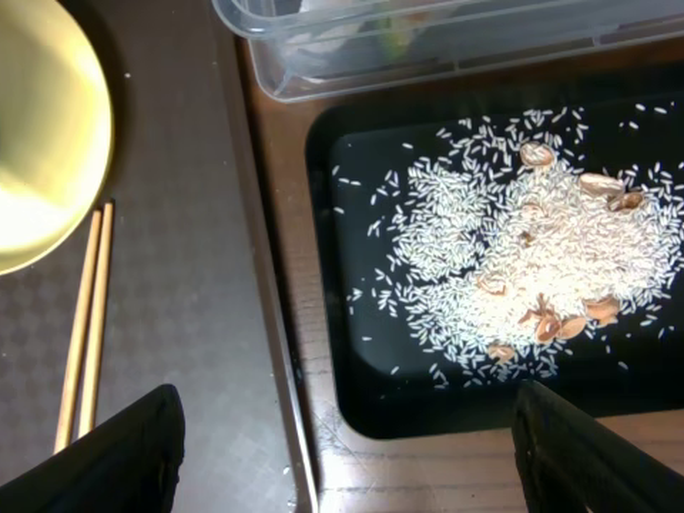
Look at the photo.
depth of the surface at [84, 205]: 28.2 centimeters
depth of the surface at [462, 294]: 28.8 centimeters
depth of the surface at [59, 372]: 30.2 centimeters
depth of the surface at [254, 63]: 27.9 centimeters
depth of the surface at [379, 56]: 26.8 centimeters
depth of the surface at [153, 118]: 28.6 centimeters
